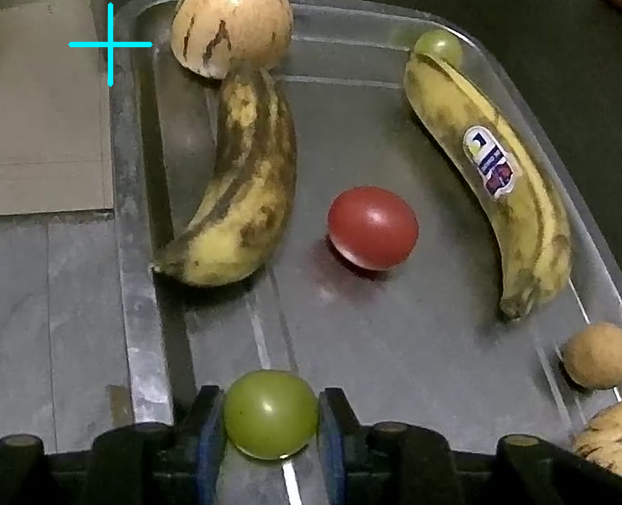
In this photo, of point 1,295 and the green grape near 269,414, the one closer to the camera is the green grape near 269,414.
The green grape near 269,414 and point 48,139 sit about 116.1 cm from each other.
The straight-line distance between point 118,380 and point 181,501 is 89.2 cm.
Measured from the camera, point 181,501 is 9.9 cm away.
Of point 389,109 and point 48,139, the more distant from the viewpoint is point 48,139.
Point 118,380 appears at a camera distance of 92.6 cm.
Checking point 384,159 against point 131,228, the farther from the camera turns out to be point 384,159.
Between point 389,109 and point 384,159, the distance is 3.6 cm.
